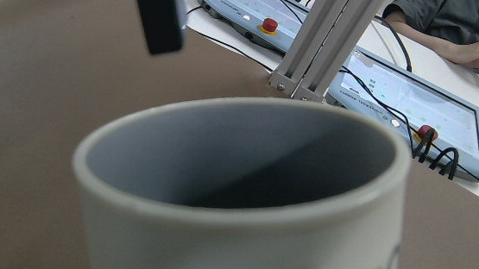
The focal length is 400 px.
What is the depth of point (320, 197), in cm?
13.5
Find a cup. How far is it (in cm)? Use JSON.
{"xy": [218, 197], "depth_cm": 14.8}
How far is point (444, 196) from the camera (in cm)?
44.9
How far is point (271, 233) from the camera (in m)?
0.076
